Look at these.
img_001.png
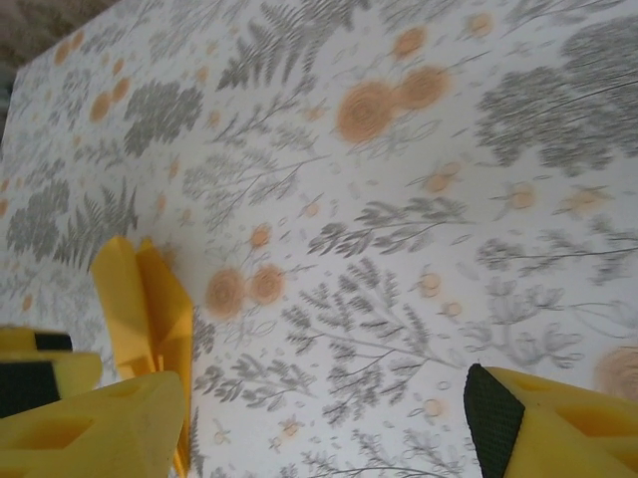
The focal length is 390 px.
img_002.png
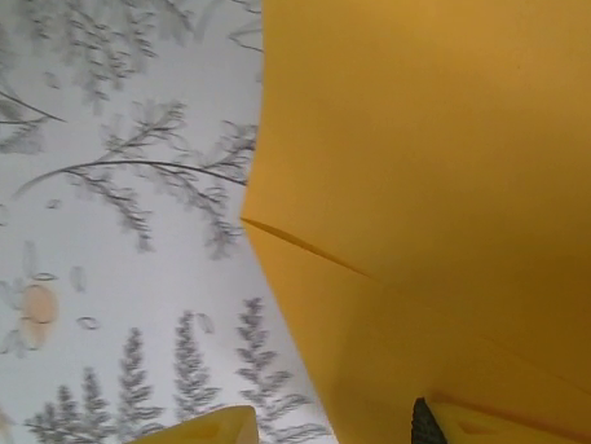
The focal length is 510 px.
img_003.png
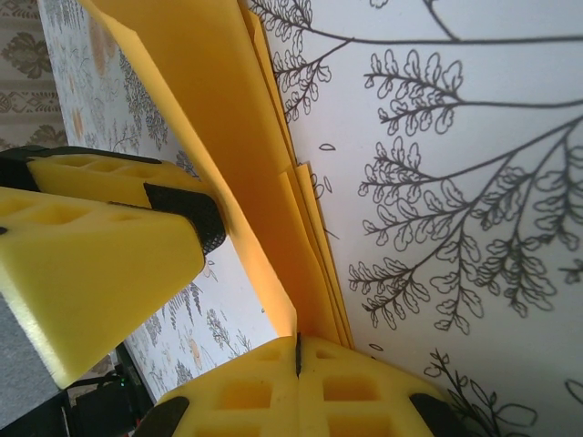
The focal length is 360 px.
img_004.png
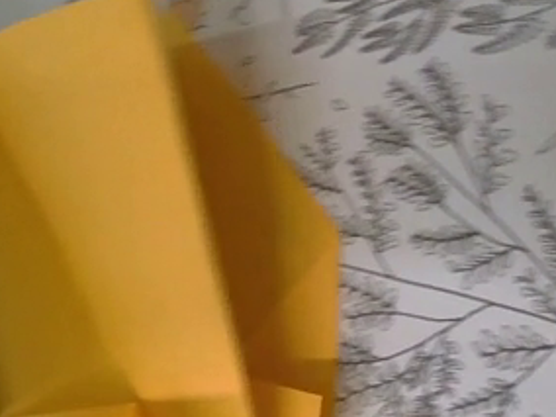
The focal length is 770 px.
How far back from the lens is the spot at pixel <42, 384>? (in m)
about 0.196 m
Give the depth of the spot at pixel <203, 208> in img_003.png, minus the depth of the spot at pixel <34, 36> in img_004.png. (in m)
-0.094 m
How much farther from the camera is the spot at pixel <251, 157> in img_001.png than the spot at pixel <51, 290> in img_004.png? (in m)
0.121 m
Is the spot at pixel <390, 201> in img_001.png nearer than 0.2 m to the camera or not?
no
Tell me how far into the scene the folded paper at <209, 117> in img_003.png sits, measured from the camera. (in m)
about 0.085 m
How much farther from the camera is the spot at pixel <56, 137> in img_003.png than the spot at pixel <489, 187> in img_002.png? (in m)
0.527 m
